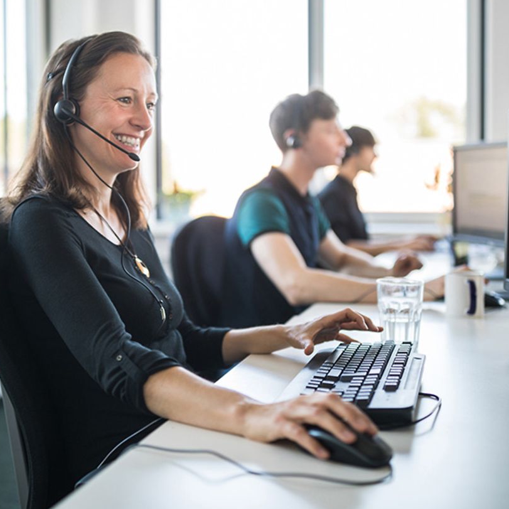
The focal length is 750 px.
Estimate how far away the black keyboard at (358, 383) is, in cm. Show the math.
Opposite edges: (282, 393), (420, 393)
Physical size ≈ 20.0 cm
Apparent size = 420 - 282 = 138 px
Depth = focal length · physical size / apparent size = 750 · 20.0 / 138 = 108.7 cm
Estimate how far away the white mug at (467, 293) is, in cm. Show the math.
Opposite edges: (464, 268), (464, 317)
Physical size ≈ 11.4 cm
Apparent size = 317 - 268 = 49 px
Depth = focal length · physical size / apparent size = 750 · 11.4 / 49 = 174.5 cm
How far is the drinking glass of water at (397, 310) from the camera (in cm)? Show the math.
Opposite edges: (400, 278), (397, 344)
Physical size ≈ 13.3 cm
Apparent size = √((400 - 397)² + (344 - 278)²) = 66 px
Depth = focal length · physical size / apparent size = 750 · 13.3 / 66 = 151.1 cm
